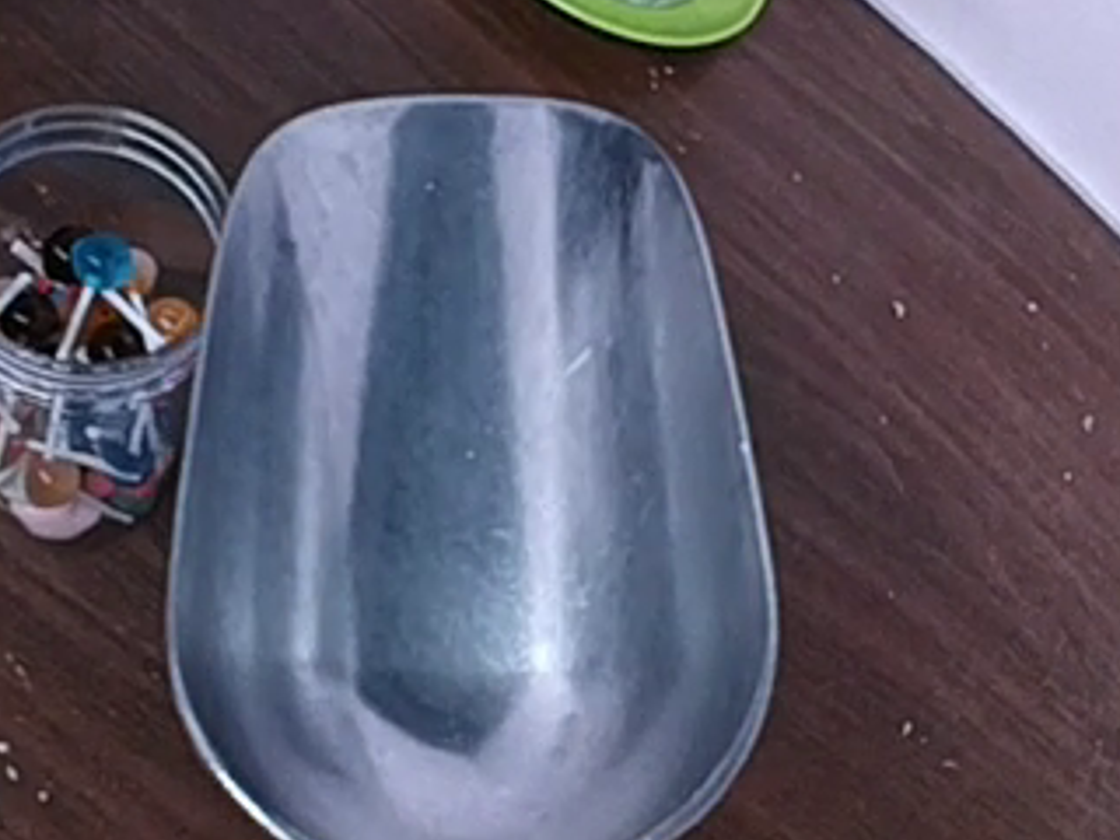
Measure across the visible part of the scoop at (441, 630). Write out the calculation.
Real span ≈ 5.8 cm
Edges: (169, 630), (775, 630)
Apparent span = 775 - 169 = 606 px
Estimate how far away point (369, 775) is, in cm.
10.8
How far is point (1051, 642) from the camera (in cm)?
41.7
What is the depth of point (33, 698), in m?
0.292
